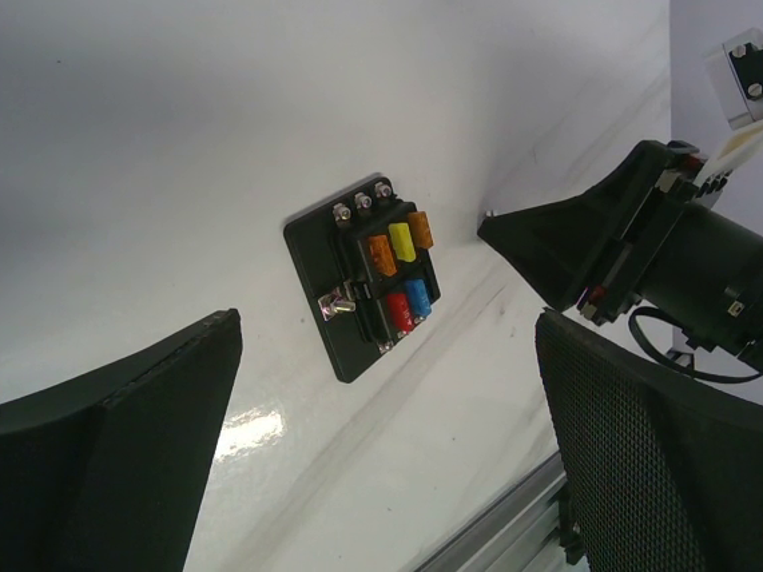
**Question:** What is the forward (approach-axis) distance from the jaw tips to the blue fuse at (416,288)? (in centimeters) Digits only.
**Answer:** 6.7

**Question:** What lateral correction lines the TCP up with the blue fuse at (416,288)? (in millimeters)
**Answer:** 20 to the right

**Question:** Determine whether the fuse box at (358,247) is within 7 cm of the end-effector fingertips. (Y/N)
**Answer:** N

